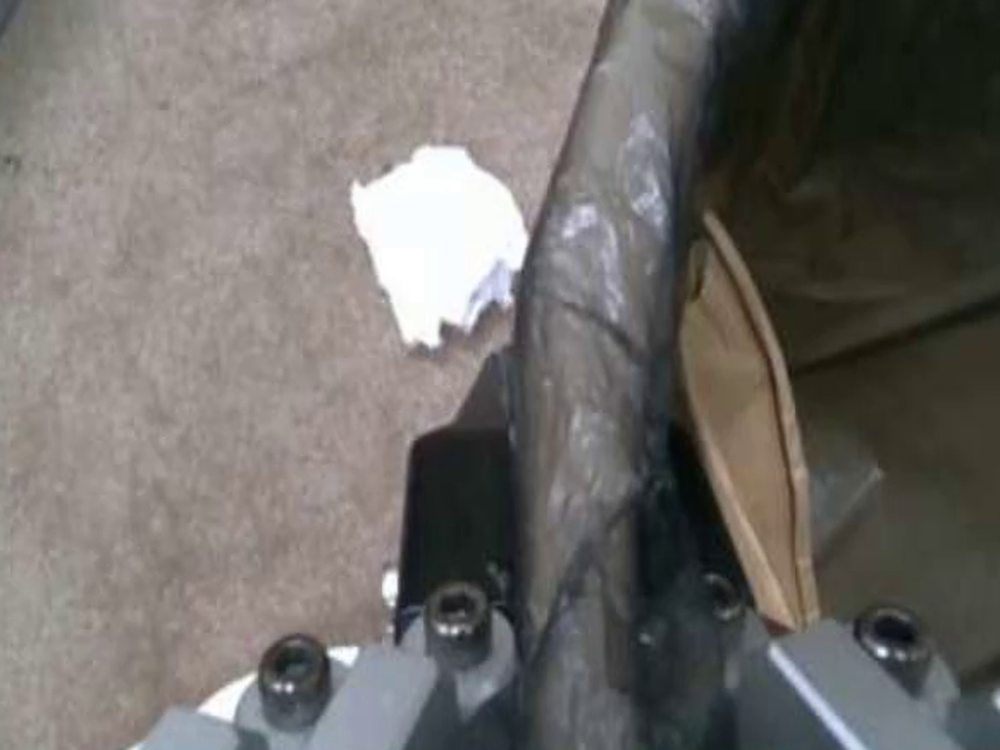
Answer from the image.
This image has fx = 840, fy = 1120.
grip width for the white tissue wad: 9.1 centimetres
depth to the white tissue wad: 51.0 centimetres
